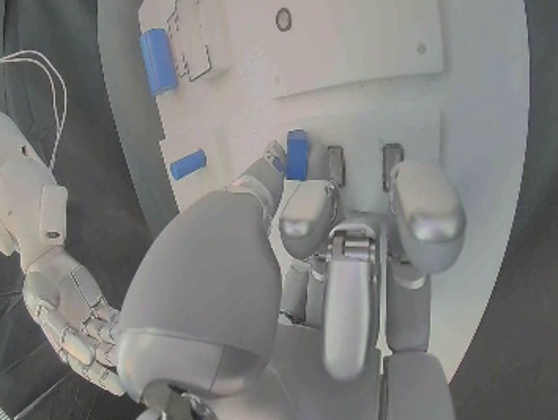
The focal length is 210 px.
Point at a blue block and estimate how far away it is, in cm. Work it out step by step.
Location: (155, 46)
Opposite edges: (151, 31), (165, 91)
Size in pixels = sqrt((165 - 151)**2 + (91 - 31)**2) = 62 px
True size ~ 6.2 cm
Depth = focal length * true size / size in pixels = 210 * 6.2 / 62 = 21.0 cm
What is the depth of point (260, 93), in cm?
15.9
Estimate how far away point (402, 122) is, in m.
0.098
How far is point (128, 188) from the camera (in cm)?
87.1
